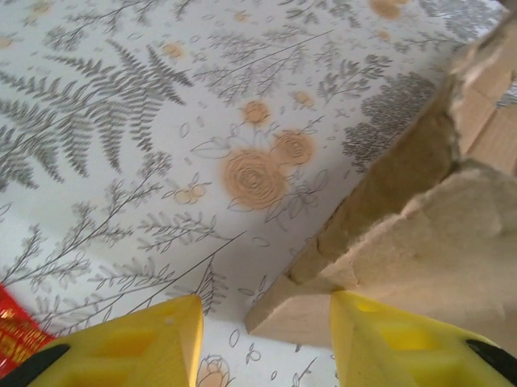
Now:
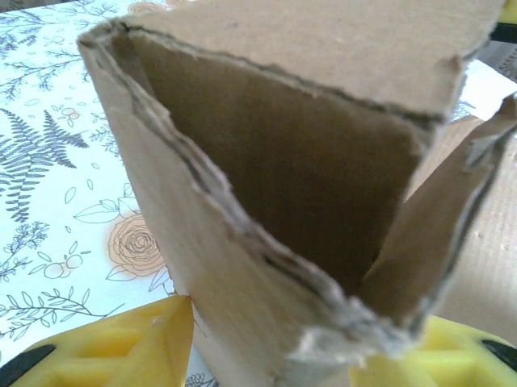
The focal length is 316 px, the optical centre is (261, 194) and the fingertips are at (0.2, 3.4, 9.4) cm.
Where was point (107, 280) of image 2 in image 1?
[229, 209]
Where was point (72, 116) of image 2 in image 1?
[173, 54]
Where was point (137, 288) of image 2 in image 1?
[255, 218]
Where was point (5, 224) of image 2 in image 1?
[132, 151]
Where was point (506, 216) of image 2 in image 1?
out of view
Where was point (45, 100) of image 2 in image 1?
[145, 35]
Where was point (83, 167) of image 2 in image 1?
[192, 105]
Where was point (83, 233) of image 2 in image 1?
[202, 166]
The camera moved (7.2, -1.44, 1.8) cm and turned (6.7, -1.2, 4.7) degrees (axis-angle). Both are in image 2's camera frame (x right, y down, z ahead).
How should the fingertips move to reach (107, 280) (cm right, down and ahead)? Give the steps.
In image 1: (229, 209)
Lens distortion: small
Without the rotation = (229, 209) rotated by (-6.7, 1.2, -4.7) degrees = (238, 249)
Shift in x = 238 - 107 = 131 px
Pixels from centre = 238 - 261 = -23 px
Depth = (focal length · move right - pixels from centre · move ahead) / shift = (316 · 7.2 - (-23) · 1.8) / 131 = (2275.2 - (-41.4)) / 131 = 2316.6 / 131 = 17.7 cm
Right of the camera = (x - centre x) · depth / focal length = (107 - 261) · 17.7 / 316 = -8.6 cm
Down from the camera = (y - centre y) · depth / focal length = (280 - 194) · 17.7 / 316 = 4.8 cm
From the fingertips = (right, down, depth) - fingertips = (-8.6, 4.8, 17.7) - (0.2, 3.4, 9.4) = (-8.8, 1.4, 8.3) cm
Between the fingers? no
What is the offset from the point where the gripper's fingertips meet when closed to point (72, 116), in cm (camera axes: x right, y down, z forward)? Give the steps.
In image 1: (173, 54)
Lens distortion: small
Without the rotation = (173, 54) rotated by (-6.7, 1.2, -4.7) degrees = (174, 104)
Shift in x = 174 - 72 = 102 px
Pixels from centre = 174 - 261 = -87 px
Depth = (focal length · move right - pixels from centre · move ahead) / shift = (316 · 7.2 - (-87) · 1.8) / 102 = (2275.2 - (-156.6)) / 102 = 2431.8 / 102 = 23.8 cm
Right of the camera ≈ -14.4 cm
Down from the camera ≈ -6.0 cm
From the fingertips = (right, down, depth) - fingertips = (-14.4, -6.0, 23.8) - (0.2, 3.4, 9.4) = (-14.6, -9.4, 14.4) cm
Between the fingers? no
